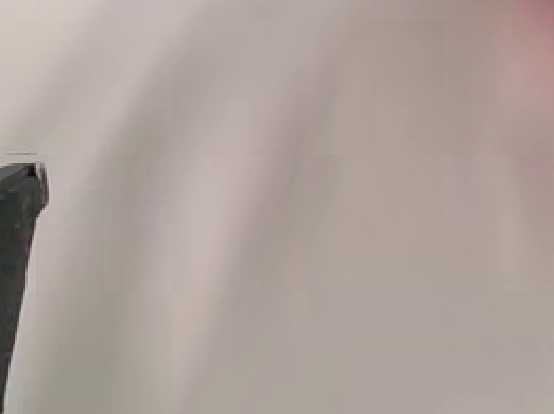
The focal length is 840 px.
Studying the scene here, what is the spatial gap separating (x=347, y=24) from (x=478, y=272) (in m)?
0.069

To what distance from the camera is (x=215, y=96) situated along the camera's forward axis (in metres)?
0.181

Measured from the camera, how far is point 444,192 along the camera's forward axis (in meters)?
0.167

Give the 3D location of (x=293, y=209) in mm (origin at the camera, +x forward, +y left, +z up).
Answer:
(166, -3, 0)

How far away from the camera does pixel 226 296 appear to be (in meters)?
0.156

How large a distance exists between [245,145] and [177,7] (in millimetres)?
44

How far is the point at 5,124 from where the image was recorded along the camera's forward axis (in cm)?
17.7

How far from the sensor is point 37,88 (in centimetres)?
18.3

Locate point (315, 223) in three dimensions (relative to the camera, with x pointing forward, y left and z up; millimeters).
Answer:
(164, -8, -3)

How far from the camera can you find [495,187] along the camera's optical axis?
0.167 m

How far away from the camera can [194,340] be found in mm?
151

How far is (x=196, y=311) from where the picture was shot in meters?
0.155

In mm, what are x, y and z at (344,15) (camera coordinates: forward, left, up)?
(194, -16, 45)

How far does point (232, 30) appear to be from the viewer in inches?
7.55
